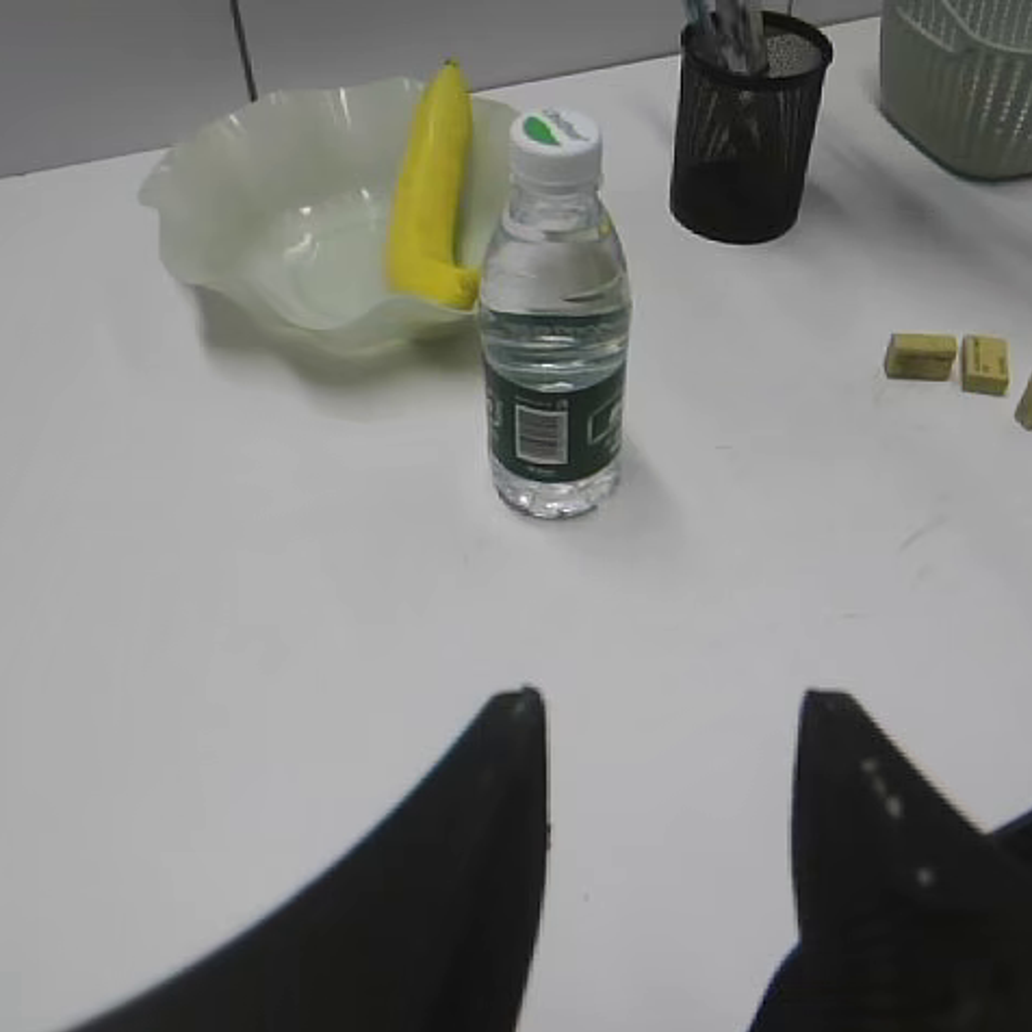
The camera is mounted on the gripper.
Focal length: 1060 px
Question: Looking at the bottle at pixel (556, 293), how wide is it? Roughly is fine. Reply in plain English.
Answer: Best guess: 56 mm.

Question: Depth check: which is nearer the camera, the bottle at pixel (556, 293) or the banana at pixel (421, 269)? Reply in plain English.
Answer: Pretty sure it's the bottle.

